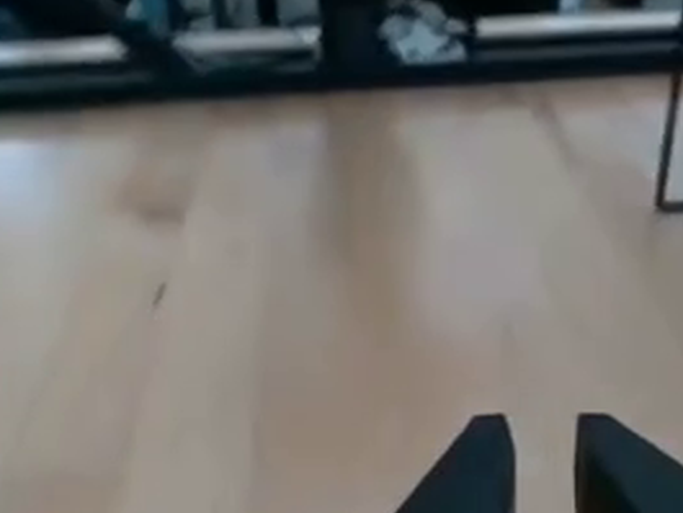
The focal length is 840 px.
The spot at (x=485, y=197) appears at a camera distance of 20 inches.
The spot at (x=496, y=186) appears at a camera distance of 20 inches.
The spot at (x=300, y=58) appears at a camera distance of 28 inches.
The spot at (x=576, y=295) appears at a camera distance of 16 inches.
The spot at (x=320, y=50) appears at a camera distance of 28 inches.
